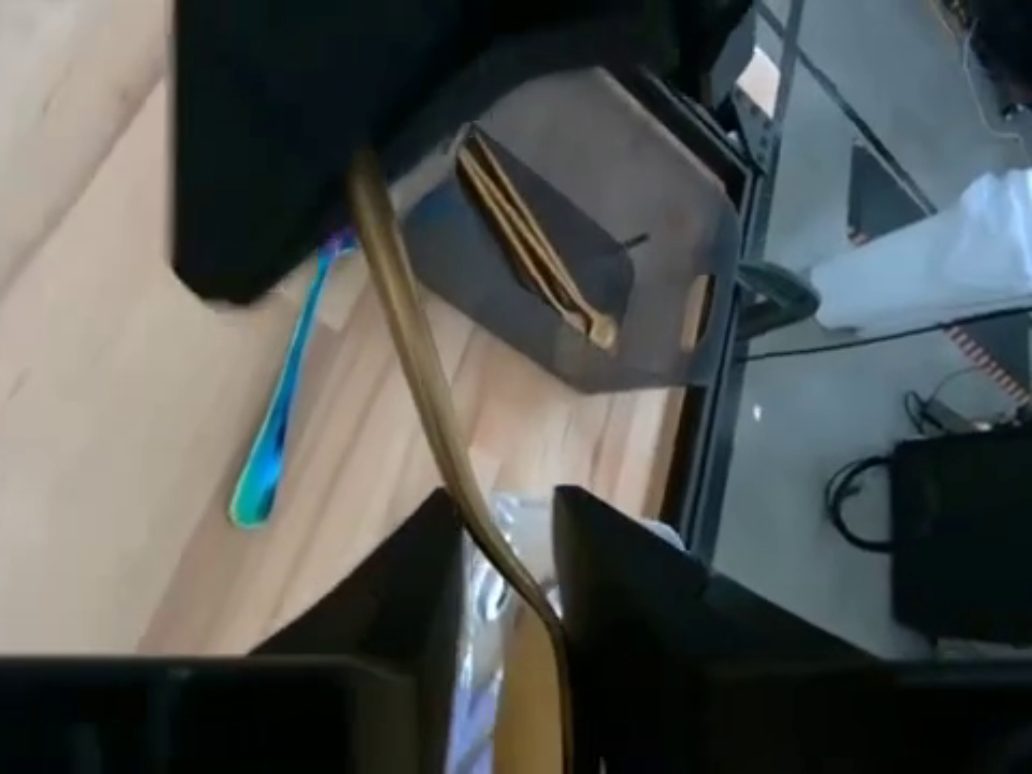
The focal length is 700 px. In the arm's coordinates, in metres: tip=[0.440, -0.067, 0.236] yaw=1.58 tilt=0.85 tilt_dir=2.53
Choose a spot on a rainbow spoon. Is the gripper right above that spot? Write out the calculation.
Rainbow spoon: at (256, 484)
Where the gripper would land: (173, 566)
Gap right in the image ~ 0.031 m
Gap up in the image ~ 0.038 m
Image right, in the arm's axes = (cos(yaw), sin(yaw)) = (cos(1.58), sin(1.58)) = (-0.009, 1.000)
Image up, in the arm's axes = (-sin(yaw), cos(yaw)) = (-1.000, -0.009)
Move = gap right * image right + gap up * image up = 0.031 * (-0.009, 1.000) + 0.038 * (-1.000, -0.009) = (-0.038, 0.031) m
New position = tip + move = (0.440, -0.067) + (-0.038, 0.031) = (0.402, -0.036) m
Distance to move = sqrt((-0.038)**2 + 0.031**2) = 0.049 m
Lined up (within 0.02 m)? 0.049 >= 0.02, so no
